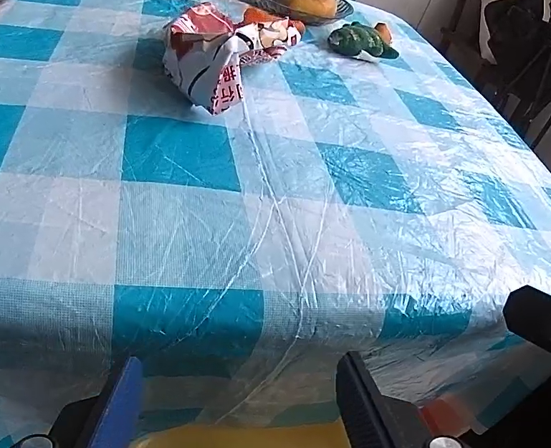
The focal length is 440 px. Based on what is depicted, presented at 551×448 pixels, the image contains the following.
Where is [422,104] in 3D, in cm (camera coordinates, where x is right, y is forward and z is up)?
(13.1, 36.7, 10.6)

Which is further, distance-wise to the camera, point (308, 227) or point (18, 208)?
point (308, 227)

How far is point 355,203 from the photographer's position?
0.738 ft

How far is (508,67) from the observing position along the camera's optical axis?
1.109 m

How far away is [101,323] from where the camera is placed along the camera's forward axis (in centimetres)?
13.9

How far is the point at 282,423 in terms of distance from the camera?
27.7cm

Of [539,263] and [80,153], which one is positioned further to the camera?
[539,263]

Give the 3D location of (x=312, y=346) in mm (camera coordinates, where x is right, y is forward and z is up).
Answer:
(15, 173, -49)

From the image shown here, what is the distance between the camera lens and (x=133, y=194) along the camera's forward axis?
0.178 meters

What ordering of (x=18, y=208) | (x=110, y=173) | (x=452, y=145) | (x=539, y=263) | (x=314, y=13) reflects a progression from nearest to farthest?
(x=18, y=208) → (x=110, y=173) → (x=539, y=263) → (x=452, y=145) → (x=314, y=13)

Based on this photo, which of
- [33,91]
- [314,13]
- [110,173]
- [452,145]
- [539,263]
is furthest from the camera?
[314,13]

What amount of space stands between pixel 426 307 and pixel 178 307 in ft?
0.361

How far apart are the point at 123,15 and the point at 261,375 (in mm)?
295

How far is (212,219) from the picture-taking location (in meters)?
0.182

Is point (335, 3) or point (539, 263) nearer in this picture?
point (539, 263)

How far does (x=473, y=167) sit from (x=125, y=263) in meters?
0.263

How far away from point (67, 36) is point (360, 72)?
0.243 m

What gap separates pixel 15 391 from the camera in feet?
0.516

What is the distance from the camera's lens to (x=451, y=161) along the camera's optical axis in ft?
0.995

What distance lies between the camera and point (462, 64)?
1390 millimetres

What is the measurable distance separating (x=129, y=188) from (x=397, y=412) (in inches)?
5.51

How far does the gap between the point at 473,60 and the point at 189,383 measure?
1.439 meters

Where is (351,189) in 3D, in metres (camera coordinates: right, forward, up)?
(0.041, 0.234, 0.018)
